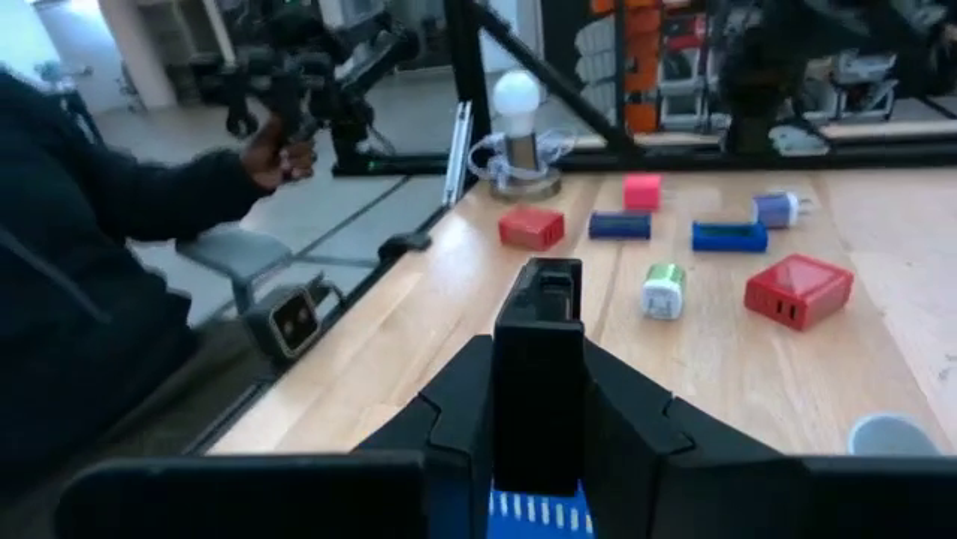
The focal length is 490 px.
Input: Could you estimate how far the red charger block at column 799, row 291 is from the camera?
A: 33.3 cm
B: 63.7 cm
C: 17.4 cm
D: 9.1 cm
Output: A
Input: Determine the physical width of the red charger block at column 799, row 291.
A: 0.7 cm
B: 3.0 cm
C: 6.3 cm
D: 1.4 cm
Output: C
